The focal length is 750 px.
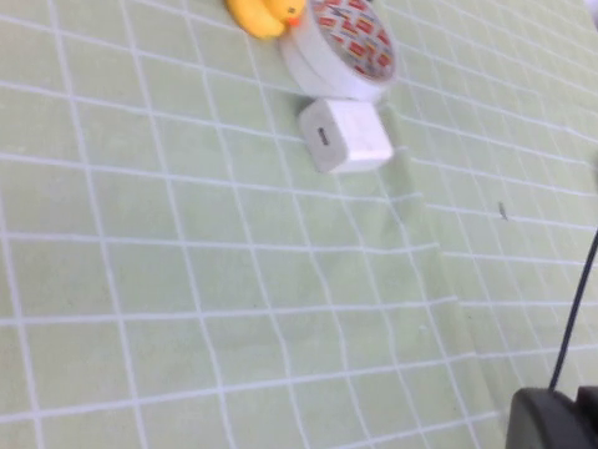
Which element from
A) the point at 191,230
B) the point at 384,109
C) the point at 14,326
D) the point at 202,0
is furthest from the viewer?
the point at 384,109

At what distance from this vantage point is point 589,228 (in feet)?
2.559

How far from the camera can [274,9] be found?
50.5 centimetres

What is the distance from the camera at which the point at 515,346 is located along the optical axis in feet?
1.891

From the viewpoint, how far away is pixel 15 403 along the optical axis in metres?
0.292

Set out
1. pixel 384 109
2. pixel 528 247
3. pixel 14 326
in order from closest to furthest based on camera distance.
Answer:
pixel 14 326
pixel 384 109
pixel 528 247

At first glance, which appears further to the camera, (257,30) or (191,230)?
(257,30)

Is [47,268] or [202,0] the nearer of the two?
[47,268]

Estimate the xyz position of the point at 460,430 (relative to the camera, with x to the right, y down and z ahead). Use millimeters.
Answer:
(103, 132, 481)

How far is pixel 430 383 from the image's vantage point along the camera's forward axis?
18.94 inches

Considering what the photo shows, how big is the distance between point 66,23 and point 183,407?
213 mm

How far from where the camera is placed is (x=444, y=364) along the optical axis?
50.1cm

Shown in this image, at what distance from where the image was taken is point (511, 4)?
3.046 feet

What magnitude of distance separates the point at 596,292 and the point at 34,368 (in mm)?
571

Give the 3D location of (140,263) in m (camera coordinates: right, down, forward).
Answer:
(-0.078, 0.019, 0.366)

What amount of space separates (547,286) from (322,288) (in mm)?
288

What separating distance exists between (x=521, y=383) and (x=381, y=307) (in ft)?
0.487

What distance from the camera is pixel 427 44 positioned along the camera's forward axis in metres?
0.713

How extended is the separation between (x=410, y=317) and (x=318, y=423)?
126 mm

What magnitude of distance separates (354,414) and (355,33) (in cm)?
29.7

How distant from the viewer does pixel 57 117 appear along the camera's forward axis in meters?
0.372

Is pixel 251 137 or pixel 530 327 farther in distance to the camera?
pixel 530 327

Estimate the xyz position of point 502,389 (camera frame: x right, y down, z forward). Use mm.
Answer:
(144, 117, 537)
